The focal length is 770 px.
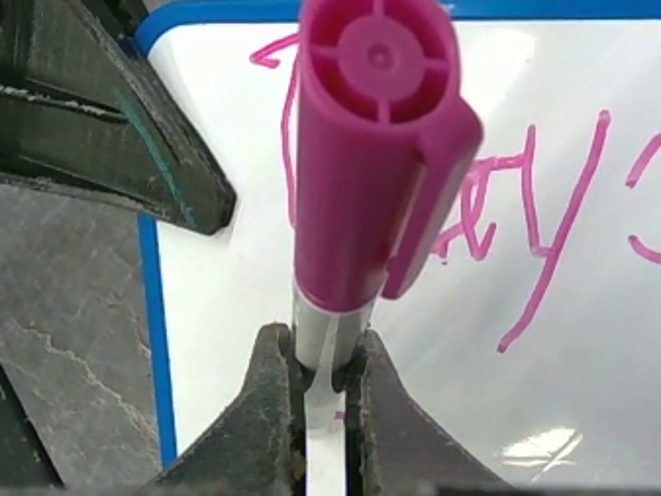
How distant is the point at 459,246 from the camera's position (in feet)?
0.57

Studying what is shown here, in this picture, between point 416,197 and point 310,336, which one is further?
point 310,336

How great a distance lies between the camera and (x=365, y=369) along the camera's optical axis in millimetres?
120

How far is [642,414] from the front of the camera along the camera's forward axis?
169 mm

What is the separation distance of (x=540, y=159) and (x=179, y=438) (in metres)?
0.13

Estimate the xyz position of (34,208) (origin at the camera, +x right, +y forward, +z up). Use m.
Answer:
(-0.162, 0.422, 0.021)

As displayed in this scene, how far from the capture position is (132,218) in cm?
39.2

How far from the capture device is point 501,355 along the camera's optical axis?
7.04 inches

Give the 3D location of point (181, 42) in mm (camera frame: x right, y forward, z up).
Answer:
(-37, 193, 52)

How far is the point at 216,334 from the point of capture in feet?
0.69

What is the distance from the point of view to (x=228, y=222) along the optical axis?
0.20 meters

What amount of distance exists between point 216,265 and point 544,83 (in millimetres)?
96

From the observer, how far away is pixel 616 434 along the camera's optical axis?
17.3cm

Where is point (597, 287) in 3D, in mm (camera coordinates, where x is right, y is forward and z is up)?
(57, 163, -8)

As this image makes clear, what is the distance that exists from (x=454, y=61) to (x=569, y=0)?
111mm

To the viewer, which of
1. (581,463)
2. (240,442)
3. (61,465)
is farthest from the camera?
(61,465)

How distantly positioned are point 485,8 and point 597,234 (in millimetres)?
52

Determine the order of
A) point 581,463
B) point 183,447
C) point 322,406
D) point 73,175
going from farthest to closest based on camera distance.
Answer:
point 183,447 > point 73,175 > point 581,463 > point 322,406

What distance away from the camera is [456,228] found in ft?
0.57

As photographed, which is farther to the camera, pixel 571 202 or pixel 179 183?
pixel 179 183

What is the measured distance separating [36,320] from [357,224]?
353 mm

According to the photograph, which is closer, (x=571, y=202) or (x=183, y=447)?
(x=571, y=202)

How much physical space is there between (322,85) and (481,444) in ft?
0.50
